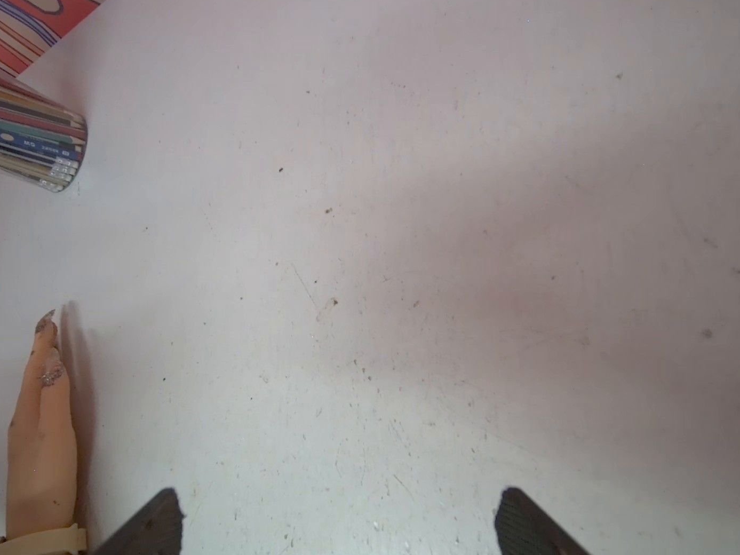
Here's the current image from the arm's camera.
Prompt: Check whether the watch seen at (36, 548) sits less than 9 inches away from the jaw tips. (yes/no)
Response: No.

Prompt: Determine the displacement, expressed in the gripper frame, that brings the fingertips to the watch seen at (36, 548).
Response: 8.6 inches left, then 6.5 inches down, then 3.5 inches forward.

